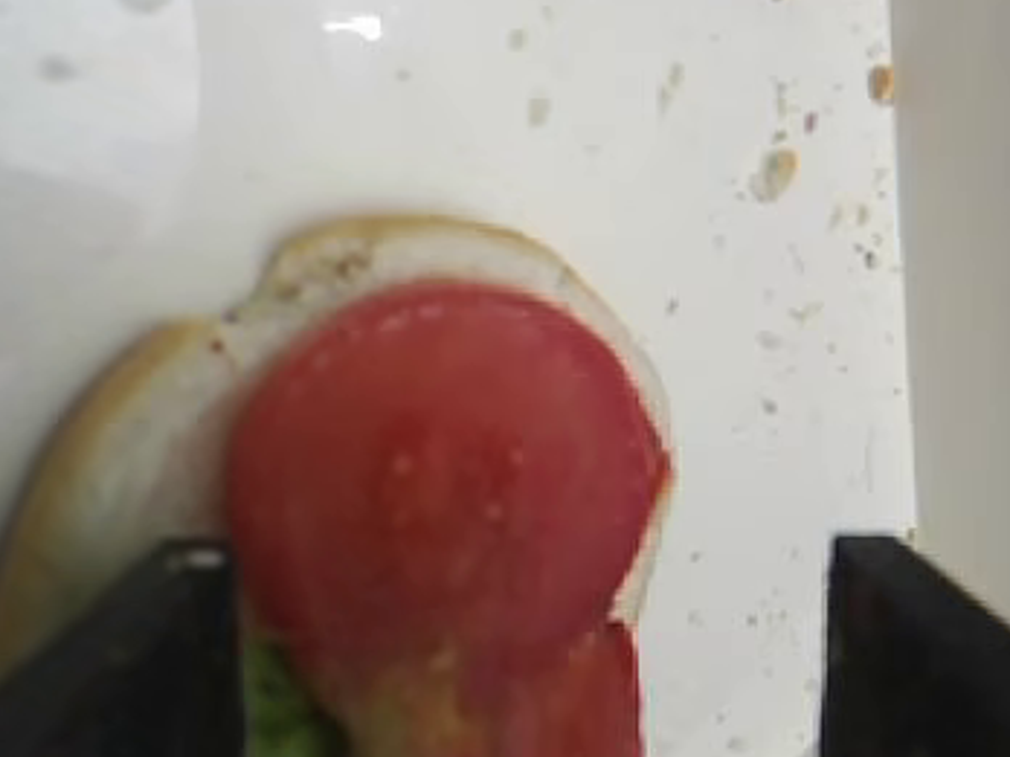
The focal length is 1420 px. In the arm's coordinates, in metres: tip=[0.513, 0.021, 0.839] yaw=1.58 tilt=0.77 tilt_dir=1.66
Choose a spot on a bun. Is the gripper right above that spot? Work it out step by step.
Bun: pixel (117, 480)
Where the gripper would land: (355, 540)
Gap right in the image ≈ -0.017 m
Gap up in the image ≈ 0.007 m
Image right, in the arm's axes = (cos(yaw), sin(yaw)) = (cos(1.58), sin(1.58)) = (-0.009, 1.000)
Image up, in the arm's axes = (-sin(yaw), cos(yaw)) = (-1.000, -0.009)
Move = gap right × image right + gap up × image up = -0.017 × (-0.009, 1.000) + 0.007 × (-1.000, -0.009) = (-0.007, -0.017) m
Target = tip + move = (0.513, 0.021) + (-0.007, -0.017) = (0.506, 0.004) m
Distance to move = √((-0.007)² + (-0.017)²) = 0.018 m
Lined up (within 0.02 m)? 0.018 < 0.02, so yes
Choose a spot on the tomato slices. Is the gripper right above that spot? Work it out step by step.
Tomato slices: pixel (451, 552)
Where the gripper would land: (355, 540)
Gap right in the image ≈ 0.010 m
Gap up in the image ≈ -0.004 m
Image right, in the arm's axes = (cos(yaw), sin(yaw)) = (cos(1.58), sin(1.58)) = (-0.009, 1.000)
Image up, in the arm's axes = (-sin(yaw), cos(yaw)) = (-1.000, -0.009)
Move = gap right × image right + gap up × image up = 0.010 × (-0.009, 1.000) + (-0.004) × (-1.000, -0.009) = (0.004, 0.010) m
Target = tip + move = (0.513, 0.021) + (0.004, 0.010) = (0.517, 0.031) m
Distance to move = √(0.004² + 0.010²) = 0.011 m
Lined up (within 0.02 m)? 0.011 < 0.02, so yes
